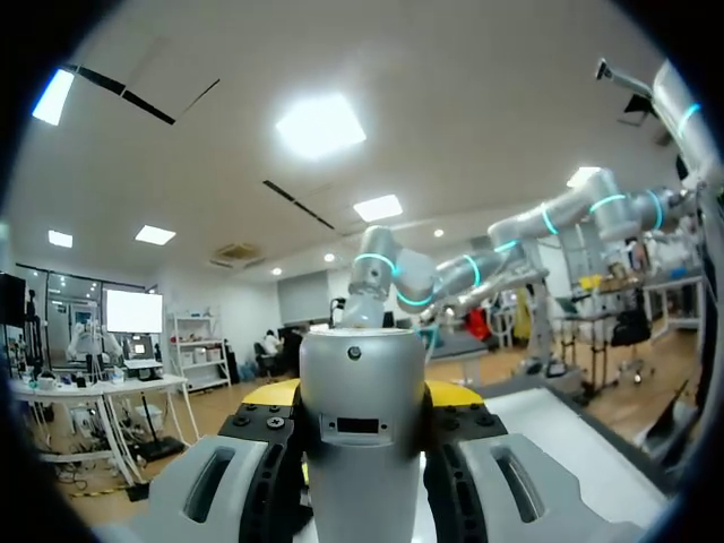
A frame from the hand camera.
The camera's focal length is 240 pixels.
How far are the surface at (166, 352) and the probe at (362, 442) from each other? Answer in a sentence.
As the crow flies, the surface at (166, 352) to the probe at (362, 442) is 196.5 inches.
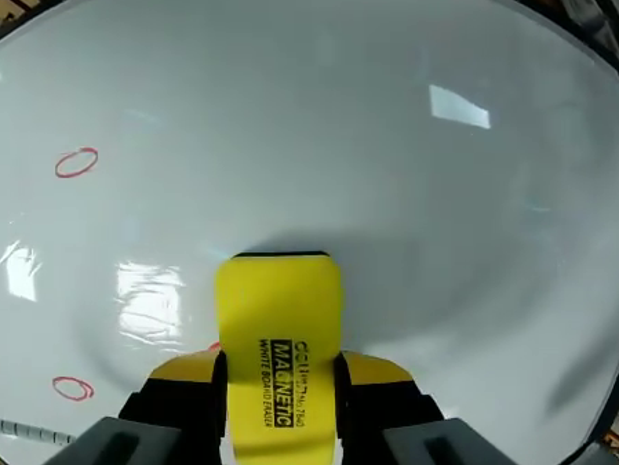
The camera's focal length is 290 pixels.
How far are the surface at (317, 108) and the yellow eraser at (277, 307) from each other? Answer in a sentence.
As the crow flies, the surface at (317, 108) to the yellow eraser at (277, 307) is 3.7 inches.
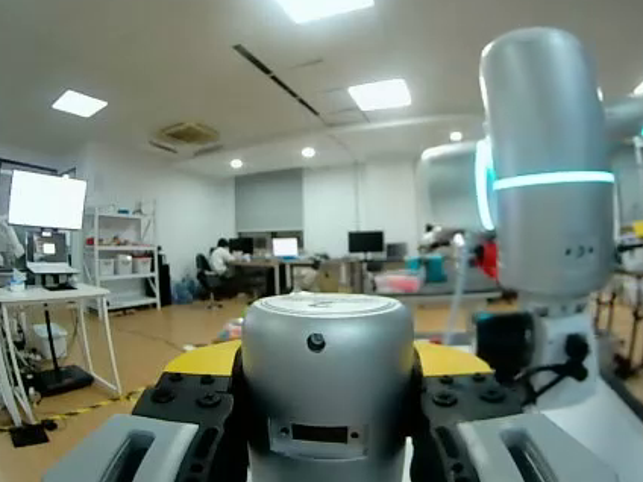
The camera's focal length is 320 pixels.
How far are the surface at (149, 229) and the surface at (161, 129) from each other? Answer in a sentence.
As the crow flies, the surface at (149, 229) to the surface at (161, 129) is 71.2 inches.
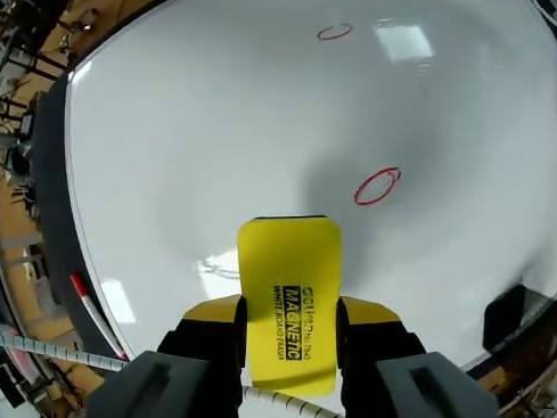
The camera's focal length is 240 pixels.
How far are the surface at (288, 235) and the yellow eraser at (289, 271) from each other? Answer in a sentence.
As the crow flies, the surface at (288, 235) to the yellow eraser at (289, 271) is 0.7 inches.
